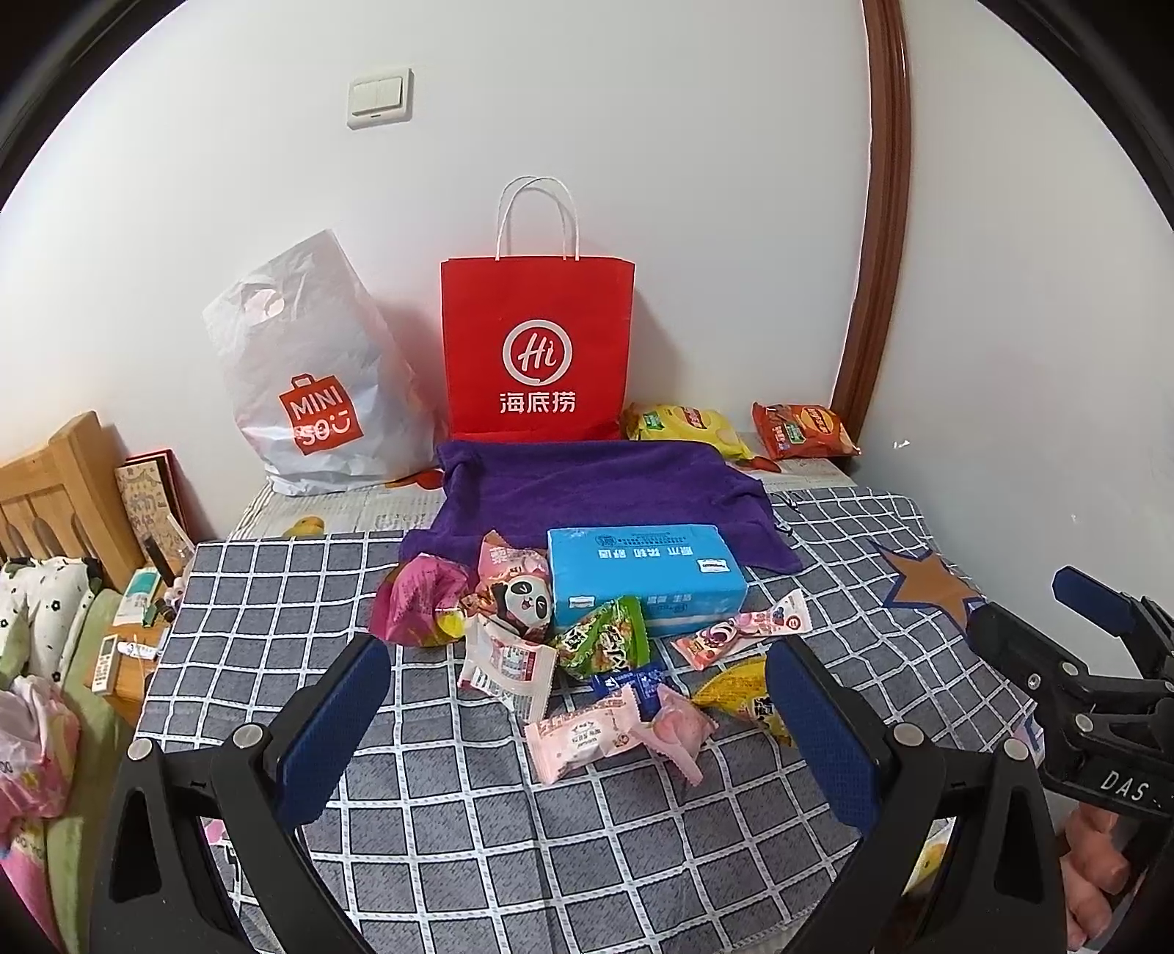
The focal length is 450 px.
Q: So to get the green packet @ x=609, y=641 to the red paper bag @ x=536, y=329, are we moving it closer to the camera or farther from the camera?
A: farther
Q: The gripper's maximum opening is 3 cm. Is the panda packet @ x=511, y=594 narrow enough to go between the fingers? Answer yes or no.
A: no
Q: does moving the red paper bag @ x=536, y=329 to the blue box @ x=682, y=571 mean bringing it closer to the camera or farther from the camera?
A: closer
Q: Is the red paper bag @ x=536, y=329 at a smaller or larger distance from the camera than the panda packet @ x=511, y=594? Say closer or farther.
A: farther
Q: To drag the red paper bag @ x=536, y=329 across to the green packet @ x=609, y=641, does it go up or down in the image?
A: down
